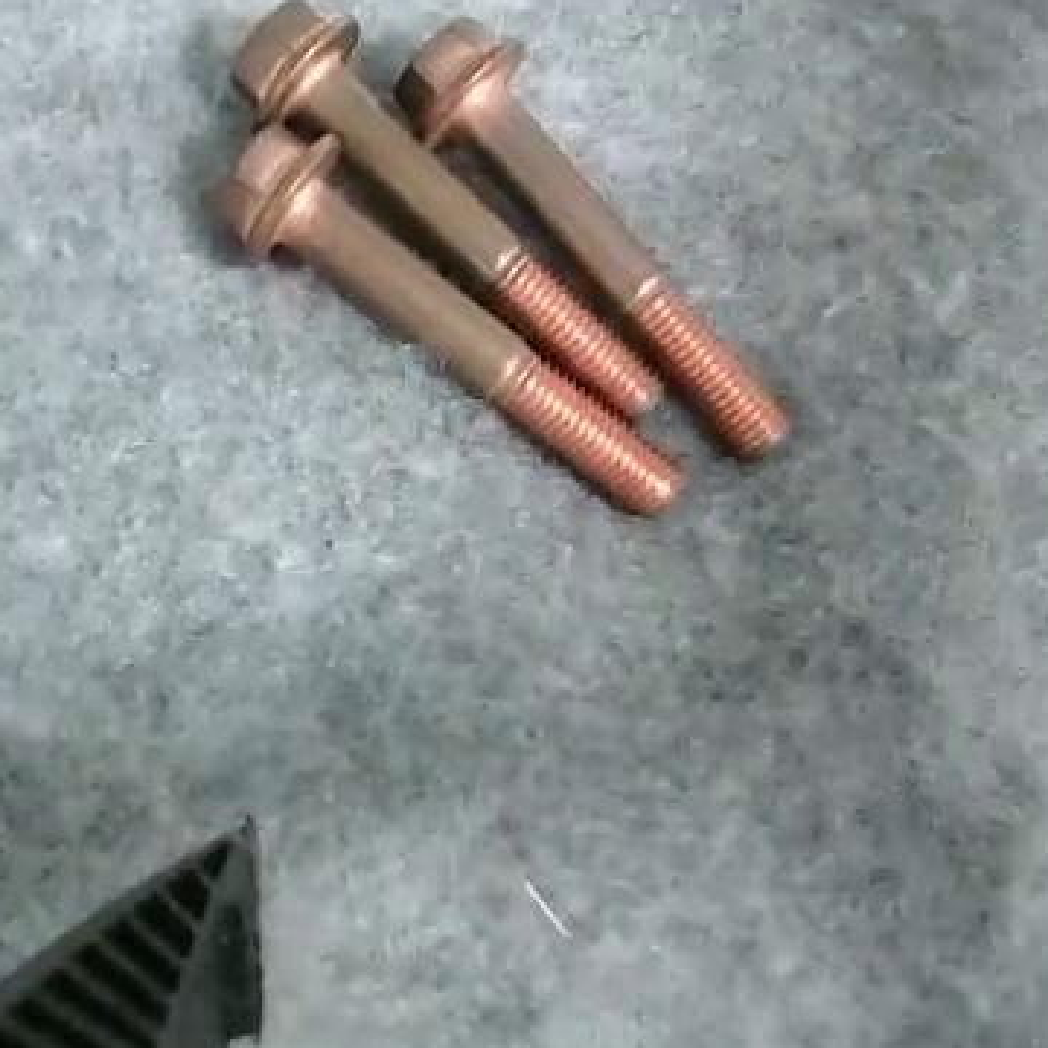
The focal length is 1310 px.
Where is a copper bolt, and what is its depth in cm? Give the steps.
Pixel: (280, 199)
Edge pixels: (245, 151), (594, 485)
Span in the image = sqrt((594 - 245)^2 + (485 - 151)^2) = 483 px
Actual span: about 6.7 cm
Distance from the camera = focal length * actual span / span in the image = 1310 * 6.7 / 483 = 18.2 cm
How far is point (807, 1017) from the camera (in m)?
0.178
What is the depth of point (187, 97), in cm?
19.1
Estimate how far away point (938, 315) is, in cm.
20.7
